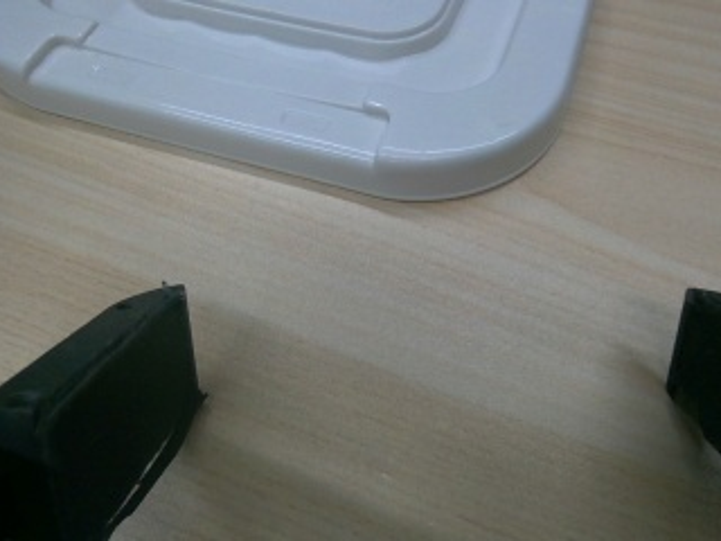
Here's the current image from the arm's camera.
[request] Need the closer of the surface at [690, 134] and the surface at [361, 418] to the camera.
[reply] the surface at [361, 418]
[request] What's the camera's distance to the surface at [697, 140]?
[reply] 12.1 centimeters
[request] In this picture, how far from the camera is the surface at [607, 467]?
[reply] 8.8 centimeters
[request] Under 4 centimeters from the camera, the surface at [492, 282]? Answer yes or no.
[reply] no
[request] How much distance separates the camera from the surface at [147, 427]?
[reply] 7.0 centimeters
